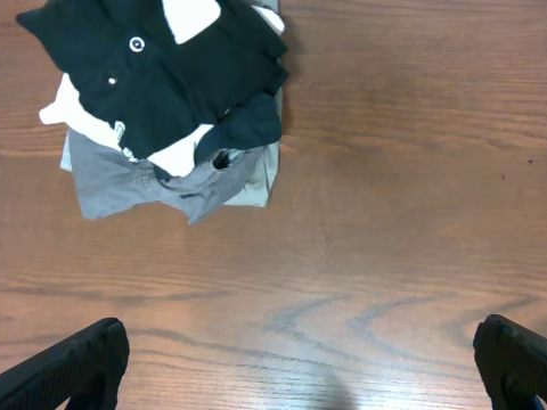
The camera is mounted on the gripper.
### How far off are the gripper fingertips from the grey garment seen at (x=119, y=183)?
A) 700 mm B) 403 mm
B)

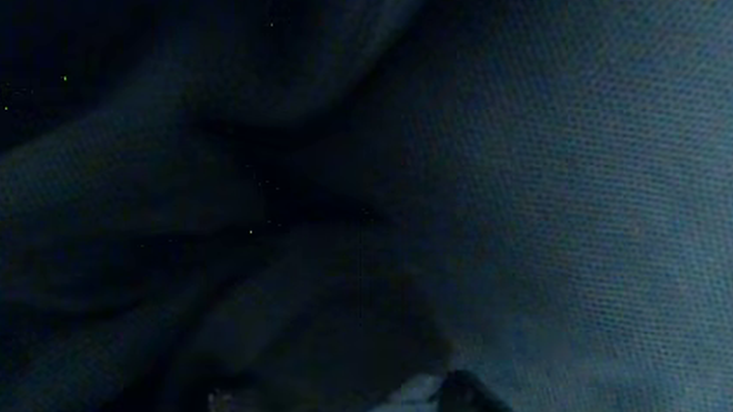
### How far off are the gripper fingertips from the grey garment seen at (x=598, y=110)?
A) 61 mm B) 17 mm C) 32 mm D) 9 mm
A)

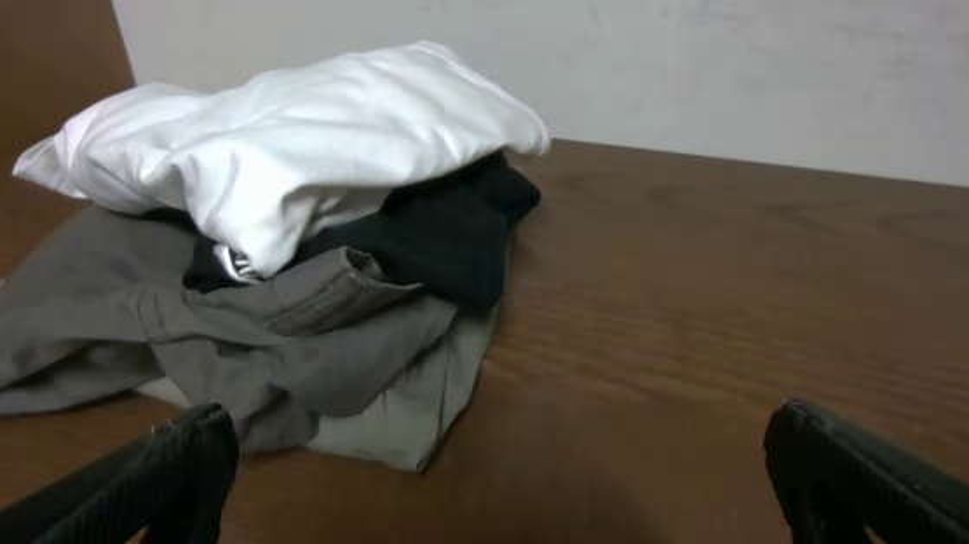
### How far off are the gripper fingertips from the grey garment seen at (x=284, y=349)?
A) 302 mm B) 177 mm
B)

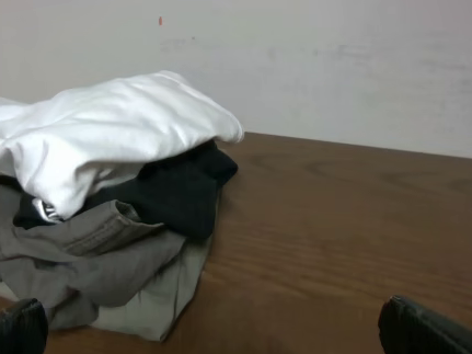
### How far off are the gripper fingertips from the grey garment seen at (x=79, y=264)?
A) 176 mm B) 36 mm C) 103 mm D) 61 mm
A)

